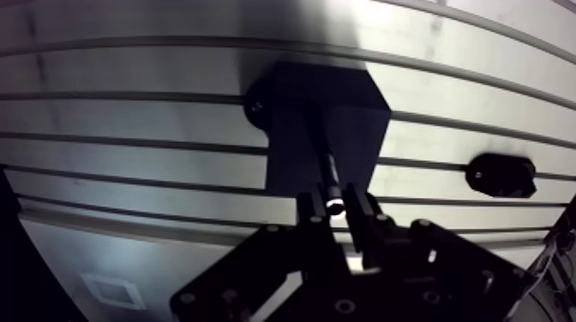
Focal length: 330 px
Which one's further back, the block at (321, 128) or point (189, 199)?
point (189, 199)
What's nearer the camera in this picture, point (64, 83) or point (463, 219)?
point (64, 83)
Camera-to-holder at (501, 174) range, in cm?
28.8
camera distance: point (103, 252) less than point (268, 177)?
no
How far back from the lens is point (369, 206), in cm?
15.0
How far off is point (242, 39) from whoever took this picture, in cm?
24.0
